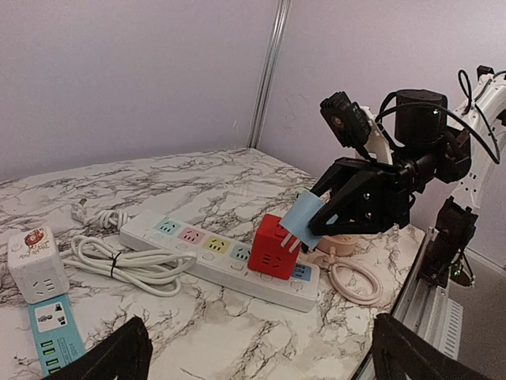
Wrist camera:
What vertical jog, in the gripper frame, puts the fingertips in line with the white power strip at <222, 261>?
0.142 m down

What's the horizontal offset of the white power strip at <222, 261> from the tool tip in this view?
0.050 m left

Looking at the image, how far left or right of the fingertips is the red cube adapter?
0.016 m right

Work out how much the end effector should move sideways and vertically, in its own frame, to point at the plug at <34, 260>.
0.214 m left, 0.048 m down

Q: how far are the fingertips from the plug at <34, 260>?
about 0.234 m

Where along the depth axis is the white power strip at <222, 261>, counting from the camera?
about 0.353 m

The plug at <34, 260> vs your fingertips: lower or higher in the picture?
higher

